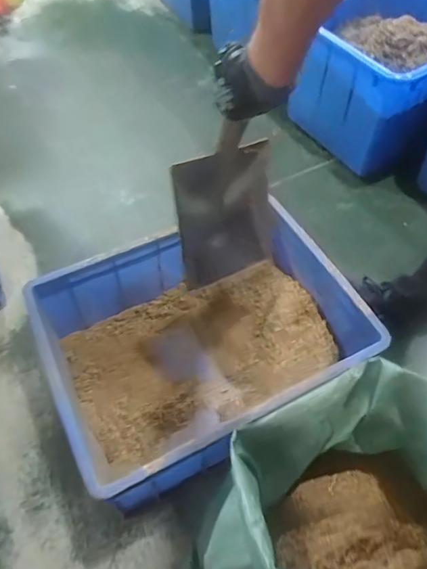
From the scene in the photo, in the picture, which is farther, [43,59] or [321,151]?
[43,59]

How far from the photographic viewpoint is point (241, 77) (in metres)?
0.568

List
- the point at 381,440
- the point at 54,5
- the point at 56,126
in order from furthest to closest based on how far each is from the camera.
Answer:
the point at 54,5 > the point at 56,126 > the point at 381,440

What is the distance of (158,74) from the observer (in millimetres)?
1619

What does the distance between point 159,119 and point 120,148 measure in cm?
18.3

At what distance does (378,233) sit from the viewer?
1238 millimetres

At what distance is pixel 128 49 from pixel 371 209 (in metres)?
1.083

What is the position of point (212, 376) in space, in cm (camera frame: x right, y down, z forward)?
(-0.3, 19.6, 100.6)

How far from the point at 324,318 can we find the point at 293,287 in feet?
0.292

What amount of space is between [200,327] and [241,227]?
1.133ft

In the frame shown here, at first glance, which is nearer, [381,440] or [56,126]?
[381,440]

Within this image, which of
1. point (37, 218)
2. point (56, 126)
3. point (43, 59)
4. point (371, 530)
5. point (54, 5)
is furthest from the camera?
point (54, 5)

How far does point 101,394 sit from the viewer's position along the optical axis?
927 millimetres

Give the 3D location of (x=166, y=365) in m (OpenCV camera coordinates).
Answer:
(-0.101, 0.172, 1.006)

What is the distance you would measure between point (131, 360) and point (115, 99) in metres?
0.935

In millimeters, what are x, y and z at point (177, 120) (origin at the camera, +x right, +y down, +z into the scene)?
(-115, -527, 1502)

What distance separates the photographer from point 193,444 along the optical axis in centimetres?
70.2

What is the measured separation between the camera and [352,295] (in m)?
0.845

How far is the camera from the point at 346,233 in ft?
4.089

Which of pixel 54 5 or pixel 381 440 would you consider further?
pixel 54 5

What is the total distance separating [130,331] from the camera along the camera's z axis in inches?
40.45

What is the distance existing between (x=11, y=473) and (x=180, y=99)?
121.6cm

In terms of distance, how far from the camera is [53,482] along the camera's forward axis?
0.898m
